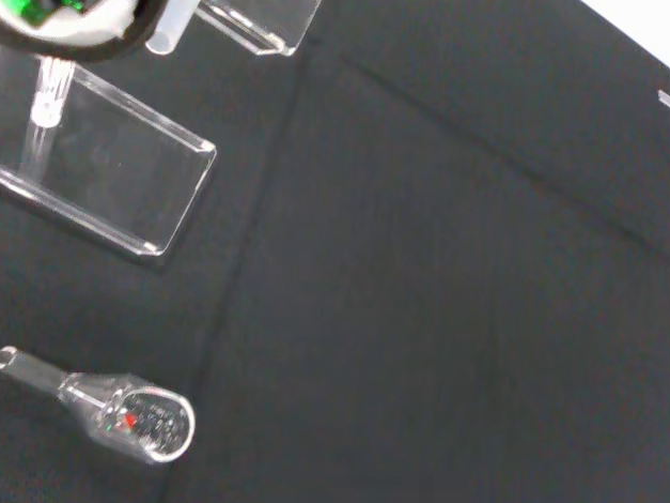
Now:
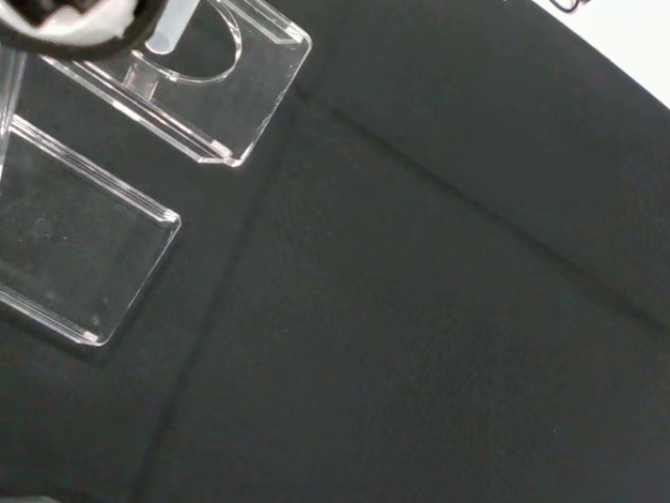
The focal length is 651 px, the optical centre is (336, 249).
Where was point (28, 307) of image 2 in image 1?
[93, 224]
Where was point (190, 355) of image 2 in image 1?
[235, 265]
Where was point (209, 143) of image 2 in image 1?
[267, 36]
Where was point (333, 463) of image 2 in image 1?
[365, 357]
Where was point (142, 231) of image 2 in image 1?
[183, 160]
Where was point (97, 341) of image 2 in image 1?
[156, 251]
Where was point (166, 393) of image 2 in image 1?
[217, 295]
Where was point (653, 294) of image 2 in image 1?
[642, 219]
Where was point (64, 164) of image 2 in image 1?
[110, 102]
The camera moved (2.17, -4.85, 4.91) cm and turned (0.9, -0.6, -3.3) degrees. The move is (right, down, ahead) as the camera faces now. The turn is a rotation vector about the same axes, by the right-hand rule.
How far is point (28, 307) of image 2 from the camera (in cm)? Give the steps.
In image 1: (93, 224)
Lens distortion: small
With the camera's turn undone = (93, 224) rotated by (-0.9, 0.6, 3.3) degrees = (102, 221)
Shift in y = 221 − 307 = -86 px
Pixels from centre = 221 − 249 = -28 px
Depth = (focal length × move down − pixels from centre × move ahead) / shift = (651 × (-4.85) − (-28) × 4.91) / (-86) = (-3157.35 − (-137.48)) / (-86) = -3019.87 / (-86) = 35.1 cm
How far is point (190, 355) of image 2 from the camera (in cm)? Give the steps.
In image 1: (235, 265)
Lens distortion: small
With the camera's turn undone = (235, 265) rotated by (-0.9, 0.6, 3.3) degrees = (241, 270)
Shift in y = 270 − 355 = -85 px
Pixels from centre = 270 − 249 = 21 px
Depth = (focal length × move down − pixels from centre × move ahead) / shift = (651 × (-4.85) − 21 × 4.91) / (-85) = (-3157.35 − 103.11) / (-85) = -3260.46 / (-85) = 38.4 cm
